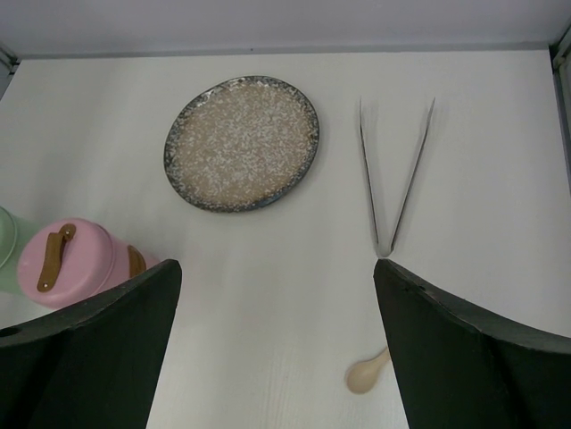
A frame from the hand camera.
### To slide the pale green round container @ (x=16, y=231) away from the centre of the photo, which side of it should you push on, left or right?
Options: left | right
right

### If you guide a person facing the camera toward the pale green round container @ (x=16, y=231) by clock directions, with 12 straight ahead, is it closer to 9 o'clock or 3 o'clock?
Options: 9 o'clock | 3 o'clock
3 o'clock

